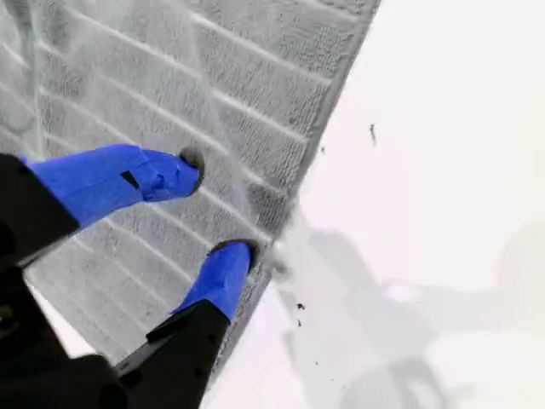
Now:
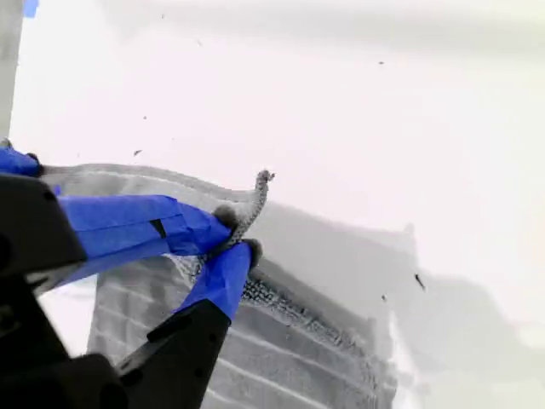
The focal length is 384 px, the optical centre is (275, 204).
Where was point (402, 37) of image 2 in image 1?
out of view
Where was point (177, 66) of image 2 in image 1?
out of view
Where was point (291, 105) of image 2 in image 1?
out of view
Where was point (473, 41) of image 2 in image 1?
out of view
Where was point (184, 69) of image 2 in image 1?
out of view
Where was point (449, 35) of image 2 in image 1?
out of view
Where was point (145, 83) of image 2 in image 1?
out of view
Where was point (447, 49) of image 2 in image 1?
out of view
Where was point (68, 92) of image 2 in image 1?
out of view
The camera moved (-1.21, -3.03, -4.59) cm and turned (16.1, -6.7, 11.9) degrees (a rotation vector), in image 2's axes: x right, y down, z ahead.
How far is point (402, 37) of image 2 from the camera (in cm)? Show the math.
In image 1: out of view, so can't triangulate
Depth by eye ≈ 21.6 cm
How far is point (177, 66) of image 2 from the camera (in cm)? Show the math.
In image 1: out of view, so can't triangulate
Depth by eye ≈ 28.1 cm
